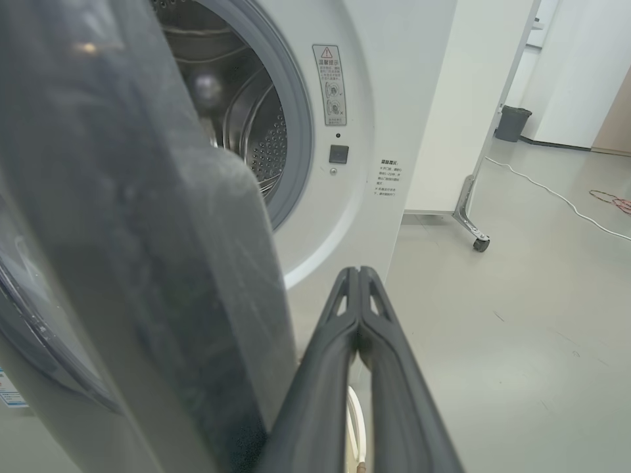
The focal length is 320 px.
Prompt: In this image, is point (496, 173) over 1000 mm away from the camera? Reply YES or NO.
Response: YES

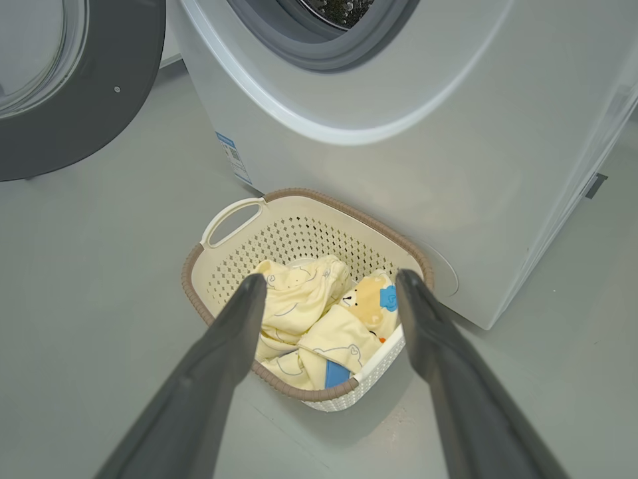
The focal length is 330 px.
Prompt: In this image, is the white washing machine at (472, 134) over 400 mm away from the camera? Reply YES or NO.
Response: NO

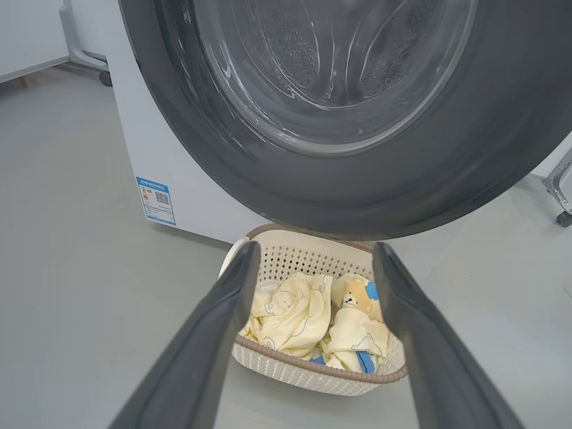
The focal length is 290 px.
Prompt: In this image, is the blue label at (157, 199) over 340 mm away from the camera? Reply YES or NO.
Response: YES

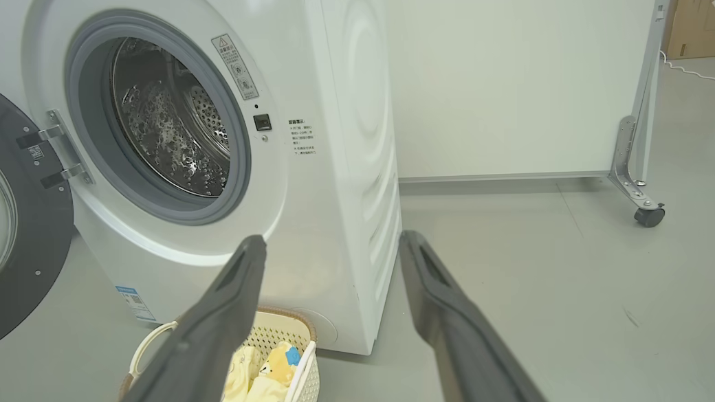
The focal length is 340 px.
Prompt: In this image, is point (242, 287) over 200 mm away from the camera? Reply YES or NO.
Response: NO

